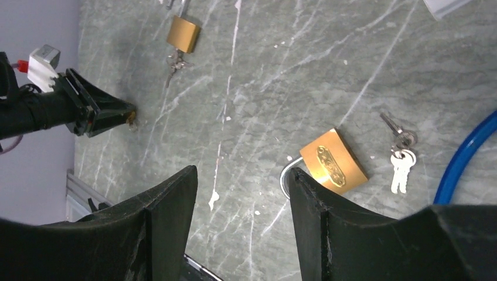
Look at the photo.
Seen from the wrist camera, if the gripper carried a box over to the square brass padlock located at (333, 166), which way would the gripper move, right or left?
Right.
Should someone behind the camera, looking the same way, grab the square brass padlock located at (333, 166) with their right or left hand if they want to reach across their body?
Left.
